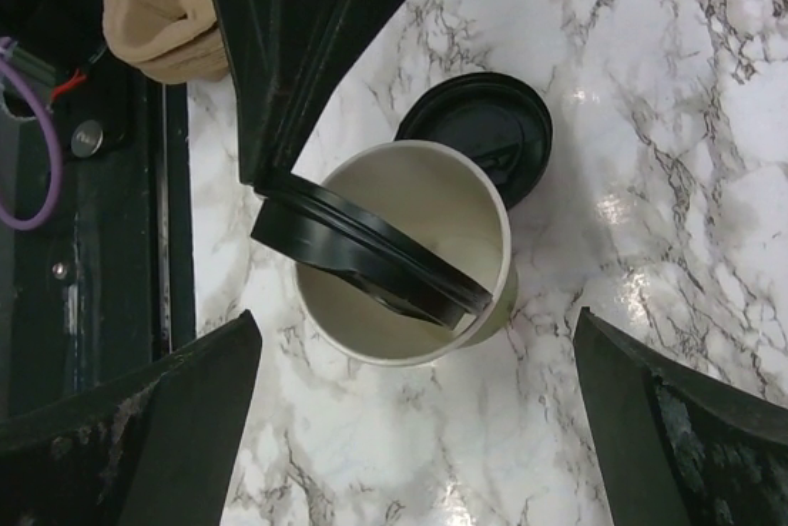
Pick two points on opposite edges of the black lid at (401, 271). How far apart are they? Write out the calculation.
Real size: about 7.7 cm
Edge pixels: (265, 201), (480, 312)
Size in the image = sqrt((480 - 265)^2 + (312 - 201)^2) = 242 px
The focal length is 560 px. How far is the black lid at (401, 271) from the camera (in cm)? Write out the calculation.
Distance = focal length * real size / size in the image = 560 * 7.7 / 242 = 17.8 cm
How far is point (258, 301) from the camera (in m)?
0.357
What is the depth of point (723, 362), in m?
0.272
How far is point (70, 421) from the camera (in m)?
0.083
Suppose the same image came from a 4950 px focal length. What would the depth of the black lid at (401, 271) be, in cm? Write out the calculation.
Distance = focal length * real size / size in the image = 4950 * 7.7 / 242 = 157.5 cm
